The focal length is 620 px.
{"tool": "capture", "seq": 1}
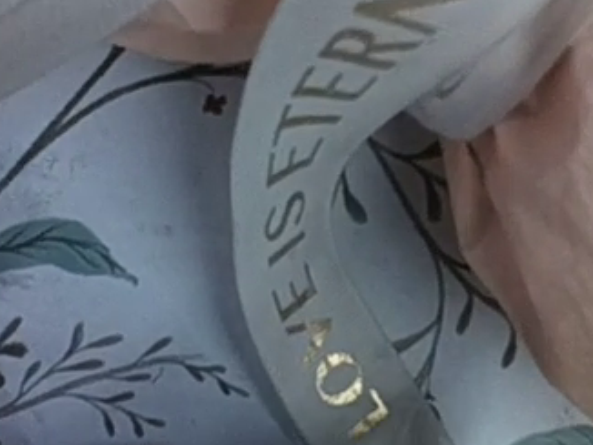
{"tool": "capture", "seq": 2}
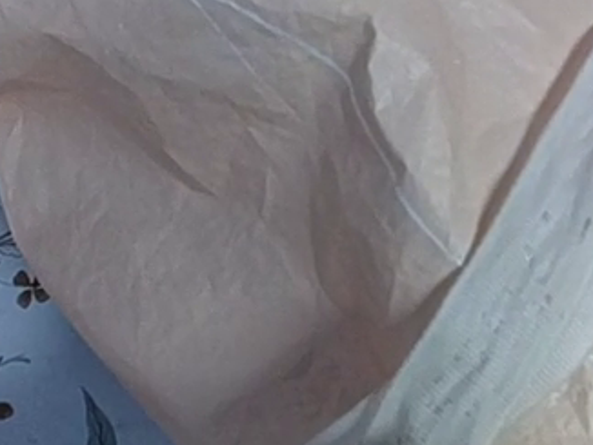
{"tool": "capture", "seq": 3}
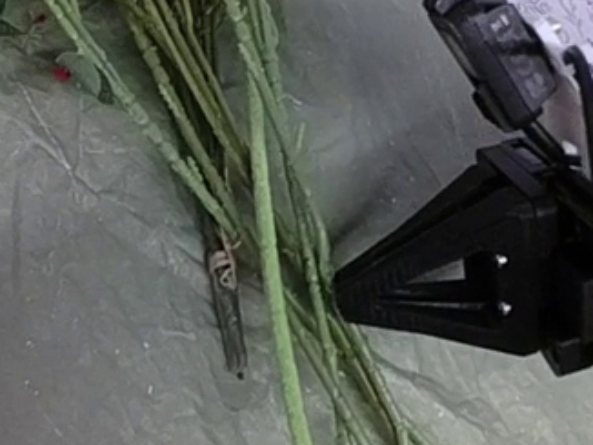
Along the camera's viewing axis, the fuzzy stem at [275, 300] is 21.8 centimeters out.
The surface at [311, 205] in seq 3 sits 26.6 centimeters from the camera.
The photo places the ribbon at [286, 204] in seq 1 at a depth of 9.3 centimeters.
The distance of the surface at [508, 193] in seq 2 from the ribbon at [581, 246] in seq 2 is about 1.6 centimeters.
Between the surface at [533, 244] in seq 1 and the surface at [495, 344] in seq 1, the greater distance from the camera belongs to the surface at [495, 344] in seq 1.
